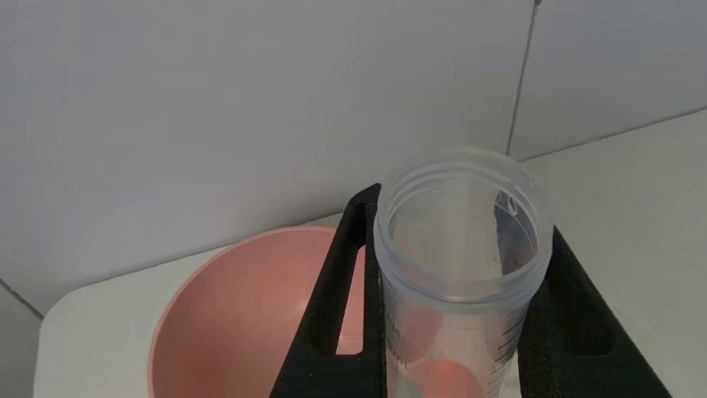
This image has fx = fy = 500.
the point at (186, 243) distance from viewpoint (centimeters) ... 39.4
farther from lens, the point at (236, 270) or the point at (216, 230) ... point at (216, 230)
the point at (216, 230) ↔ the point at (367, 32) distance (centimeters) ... 19.0
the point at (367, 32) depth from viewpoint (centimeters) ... 30.9
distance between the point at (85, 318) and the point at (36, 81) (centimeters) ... 18.0
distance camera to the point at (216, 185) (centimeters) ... 36.2
